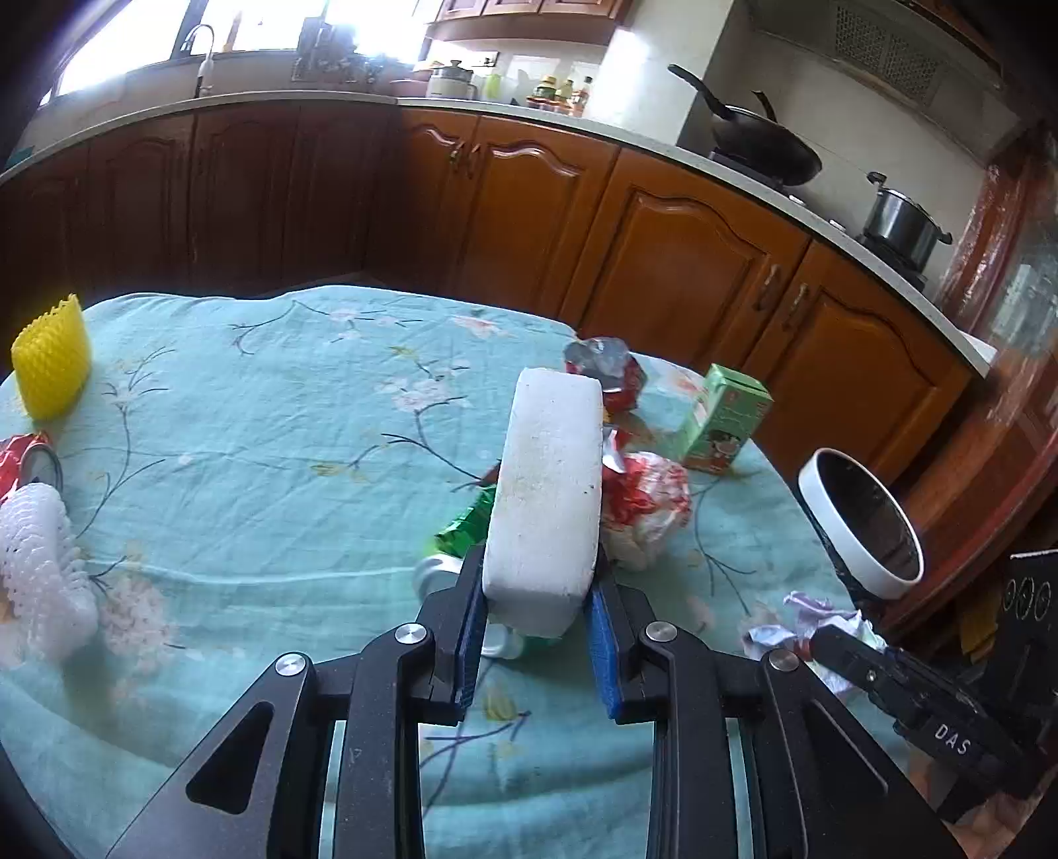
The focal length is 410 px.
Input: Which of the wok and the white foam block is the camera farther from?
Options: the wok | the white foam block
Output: the wok
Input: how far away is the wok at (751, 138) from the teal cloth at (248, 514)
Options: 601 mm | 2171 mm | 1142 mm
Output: 1142 mm
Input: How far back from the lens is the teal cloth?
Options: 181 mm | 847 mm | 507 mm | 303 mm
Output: 181 mm
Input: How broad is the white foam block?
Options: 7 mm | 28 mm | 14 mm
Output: 28 mm
